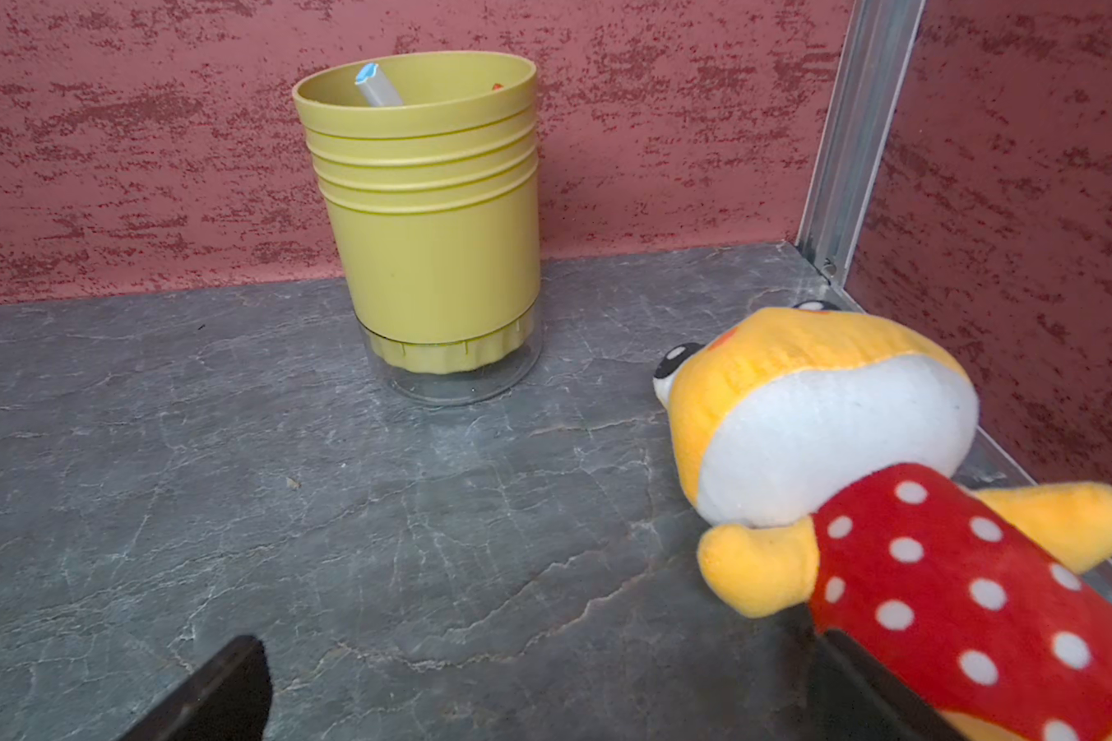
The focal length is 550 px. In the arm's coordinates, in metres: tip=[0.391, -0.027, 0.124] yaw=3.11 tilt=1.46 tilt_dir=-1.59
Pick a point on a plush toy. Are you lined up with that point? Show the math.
Plush toy: at (947, 573)
Going straight down, the gripper lands: below the image
Gap right in the image ≈ 0.115 m
Gap up in the image ≈ 0.049 m
Image right, in the arm's axes = (cos(yaw), sin(yaw)) = (cos(3.11), sin(3.11)) = (-1.000, 0.032)
Image up, in the arm's axes = (-sin(yaw), cos(yaw)) = (-0.032, -1.000)
Move = gap right × image right + gap up × image up = 0.115 × (-1.000, 0.032) + 0.049 × (-0.032, -1.000) = (-0.117, -0.045) m
New position = tip + move = (0.391, -0.027) + (-0.117, -0.045) = (0.274, -0.072) m
Distance to move = √((-0.117)² + (-0.045)²) = 0.125 m
Lined up (within 0.02 m)? 0.125 ≥ 0.02, so no
